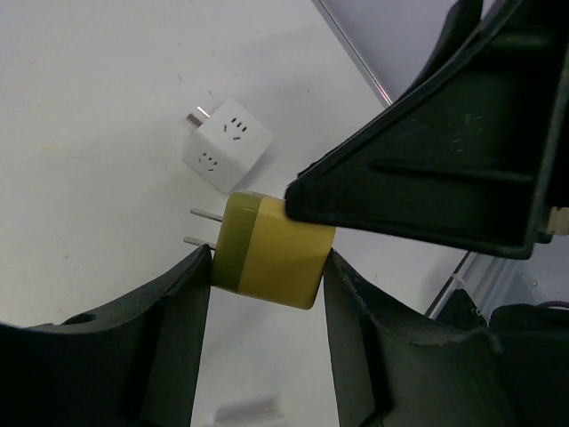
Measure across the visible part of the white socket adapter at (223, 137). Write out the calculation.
Physical size ≈ 7.9 cm
Endpoints: (195, 171), (246, 110)
Apparent size = √((246 - 195)² + (171 - 110)²) = 80 px
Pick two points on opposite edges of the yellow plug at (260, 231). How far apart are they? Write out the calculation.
Physical size ≈ 4.2 cm
Endpoints: (241, 293), (271, 197)
Apparent size = √((271 - 241)² + (293 - 197)²) = 101 px
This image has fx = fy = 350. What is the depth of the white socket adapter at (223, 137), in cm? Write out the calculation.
Depth = focal length × physical size / apparent size = 350 × 7.9 / 80 = 34.6 cm
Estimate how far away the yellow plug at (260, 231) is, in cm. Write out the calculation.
Depth = focal length × physical size / apparent size = 350 × 4.2 / 101 = 14.6 cm
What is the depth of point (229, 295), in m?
0.333
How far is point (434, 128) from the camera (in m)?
0.113
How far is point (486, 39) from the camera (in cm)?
9.9
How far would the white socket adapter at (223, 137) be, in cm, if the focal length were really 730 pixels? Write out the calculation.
Depth = focal length × physical size / apparent size = 730 × 7.9 / 80 = 72.1 cm
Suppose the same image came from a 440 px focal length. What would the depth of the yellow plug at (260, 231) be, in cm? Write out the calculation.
Depth = focal length × physical size / apparent size = 440 × 4.2 / 101 = 18.3 cm
